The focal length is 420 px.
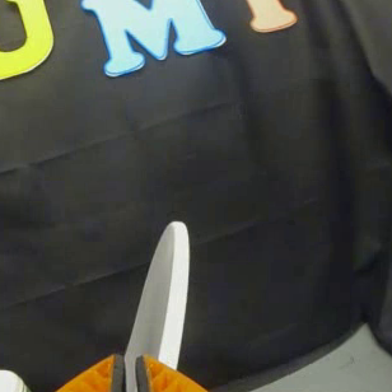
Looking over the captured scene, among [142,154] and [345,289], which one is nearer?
[142,154]

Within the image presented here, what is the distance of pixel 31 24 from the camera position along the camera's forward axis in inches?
35.45

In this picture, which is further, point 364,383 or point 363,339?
point 363,339

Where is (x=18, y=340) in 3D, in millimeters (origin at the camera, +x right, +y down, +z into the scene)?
(-452, 440, 960)

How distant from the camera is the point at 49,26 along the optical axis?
36.07 inches

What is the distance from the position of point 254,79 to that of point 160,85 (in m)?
0.275

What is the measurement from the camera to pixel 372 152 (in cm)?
121.7

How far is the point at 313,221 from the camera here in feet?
3.993

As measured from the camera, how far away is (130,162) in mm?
1017

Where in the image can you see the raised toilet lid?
(162, 295)

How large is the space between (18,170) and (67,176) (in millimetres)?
122

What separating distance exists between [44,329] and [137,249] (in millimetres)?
344

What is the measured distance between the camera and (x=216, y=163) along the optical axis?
1093 mm

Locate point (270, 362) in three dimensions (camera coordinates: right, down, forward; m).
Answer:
(0.254, 0.610, 1.238)

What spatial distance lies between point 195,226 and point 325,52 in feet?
2.376

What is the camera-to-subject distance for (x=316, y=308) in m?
1.271

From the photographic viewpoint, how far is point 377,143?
3.965 ft
